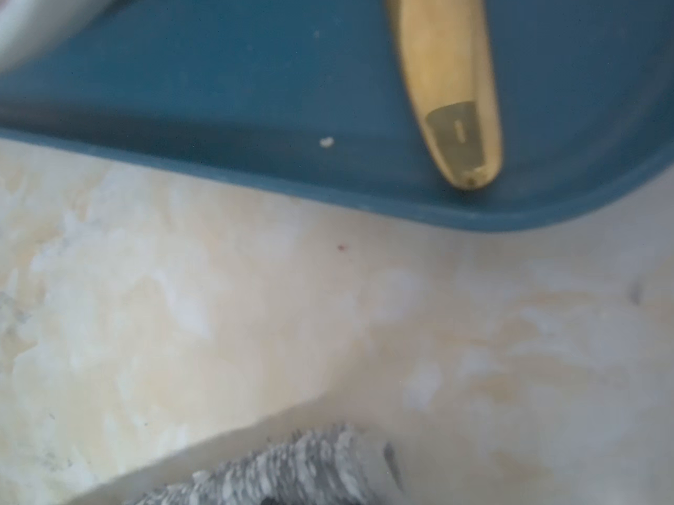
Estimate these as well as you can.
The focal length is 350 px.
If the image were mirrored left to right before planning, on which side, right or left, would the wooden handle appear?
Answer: left
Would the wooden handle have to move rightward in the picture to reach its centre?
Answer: no
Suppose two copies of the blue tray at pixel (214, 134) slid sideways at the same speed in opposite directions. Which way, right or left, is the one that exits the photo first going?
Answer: left
